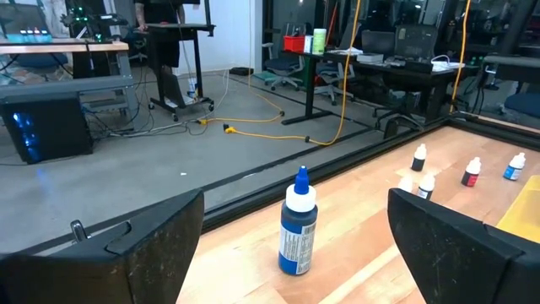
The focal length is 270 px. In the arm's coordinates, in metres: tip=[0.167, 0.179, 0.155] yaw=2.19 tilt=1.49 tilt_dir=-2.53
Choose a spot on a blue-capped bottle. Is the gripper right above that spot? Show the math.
Blue-capped bottle: pixel (299, 208)
Spot straight below the gripper: below the picture
Gap right in the picture ≈ 0.017 m
Gap up in the picture ≈ 0.110 m
Picture right, in the arm's axes = (cos(yaw), sin(yaw)) = (cos(2.19), sin(2.19)) = (-0.580, 0.814)
Picture up, in the arm's axes = (-sin(yaw), cos(yaw)) = (-0.814, -0.580)
Move = gap right * picture right + gap up * picture up = 0.017 * (-0.580, 0.814) + 0.110 * (-0.814, -0.580) = (-0.099, -0.050) m
New position = tip + move = (0.167, 0.179) + (-0.099, -0.050) = (0.068, 0.129) m
Distance to move = sqrt((-0.099)^2 + (-0.050)^2) = 0.111 m
Lined up (within 0.02 m)? 0.111 >= 0.02, so no
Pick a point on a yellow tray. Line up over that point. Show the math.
Yellow tray: pixel (520, 218)
Spot straight below the gripper: below the picture
Gap right in the picture ≈ 0.275 m
Gap up in the picture ≈ 0.157 m
Picture right, in the arm's axes = (cos(yaw), sin(yaw)) = (cos(2.19), sin(2.19)) = (-0.580, 0.814)
Picture up, in the arm's axes = (-sin(yaw), cos(yaw)) = (-0.814, -0.580)
Move = gap right * picture right + gap up * picture up = 0.275 * (-0.580, 0.814) + 0.157 * (-0.814, -0.580) = (-0.287, 0.133) m
New position = tip + move = (0.167, 0.179) + (-0.287, 0.133) = (-0.120, 0.312) m
Distance to move = sqrt((-0.287)^2 + 0.133^2) = 0.316 m
Lined up to begin with (within 0.02 m)? 0.316 >= 0.02, so no
